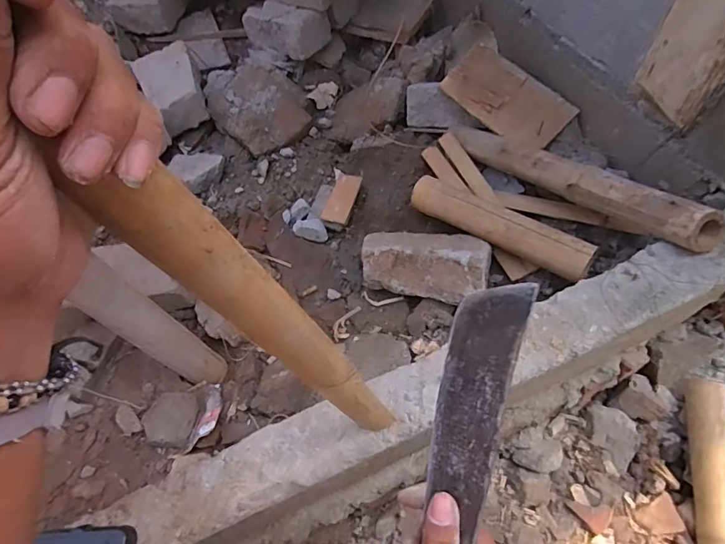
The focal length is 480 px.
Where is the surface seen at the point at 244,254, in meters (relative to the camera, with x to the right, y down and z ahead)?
(-0.057, -0.008, 0.228)

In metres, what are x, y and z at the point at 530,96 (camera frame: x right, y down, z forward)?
(0.276, -0.290, 0.803)

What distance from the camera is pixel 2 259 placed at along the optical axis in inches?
5.44

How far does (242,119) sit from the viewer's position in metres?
0.94

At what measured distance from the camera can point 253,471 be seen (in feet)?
1.62

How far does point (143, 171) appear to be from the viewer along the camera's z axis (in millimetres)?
156

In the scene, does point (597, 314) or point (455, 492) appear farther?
point (597, 314)

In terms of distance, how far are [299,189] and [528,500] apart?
62.0 centimetres

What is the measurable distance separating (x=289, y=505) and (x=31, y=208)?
1.921 ft

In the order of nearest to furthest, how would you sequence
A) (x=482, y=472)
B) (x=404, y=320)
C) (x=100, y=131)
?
1. (x=100, y=131)
2. (x=482, y=472)
3. (x=404, y=320)

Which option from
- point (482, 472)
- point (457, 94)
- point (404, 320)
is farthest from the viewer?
point (457, 94)

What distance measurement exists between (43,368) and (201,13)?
47.60 inches

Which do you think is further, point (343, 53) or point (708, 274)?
point (343, 53)

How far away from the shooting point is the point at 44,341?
19.3 centimetres

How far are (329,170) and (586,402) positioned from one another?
0.58 metres

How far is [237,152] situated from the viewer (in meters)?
0.94

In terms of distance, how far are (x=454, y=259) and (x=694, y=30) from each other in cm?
37.2

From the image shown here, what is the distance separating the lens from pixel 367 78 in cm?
104.5

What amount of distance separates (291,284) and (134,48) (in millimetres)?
799

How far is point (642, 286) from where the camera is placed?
1.842ft

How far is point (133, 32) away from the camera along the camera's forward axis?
3.680 feet

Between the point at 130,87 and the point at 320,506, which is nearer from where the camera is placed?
the point at 130,87

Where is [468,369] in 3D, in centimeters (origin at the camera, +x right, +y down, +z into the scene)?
(7.3, 6.8, 33.6)
